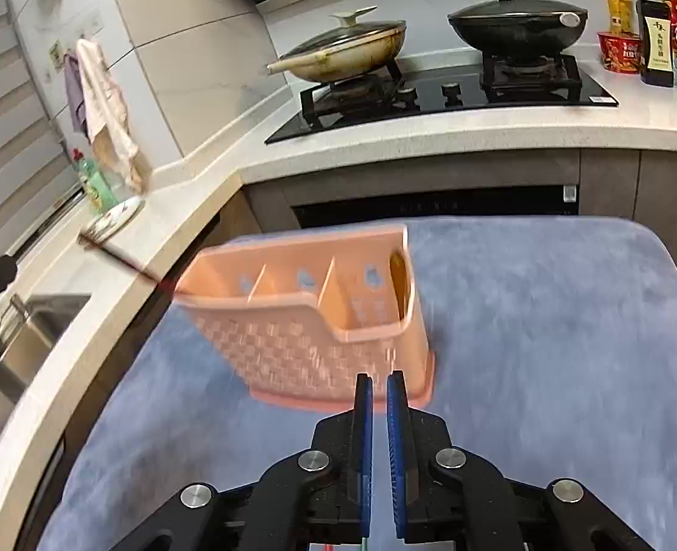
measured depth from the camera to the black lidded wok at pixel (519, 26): 547 mm
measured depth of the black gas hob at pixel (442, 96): 728 mm
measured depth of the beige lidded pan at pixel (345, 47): 712 mm
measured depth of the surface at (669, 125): 422 mm
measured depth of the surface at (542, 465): 229 mm
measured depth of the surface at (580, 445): 227 mm
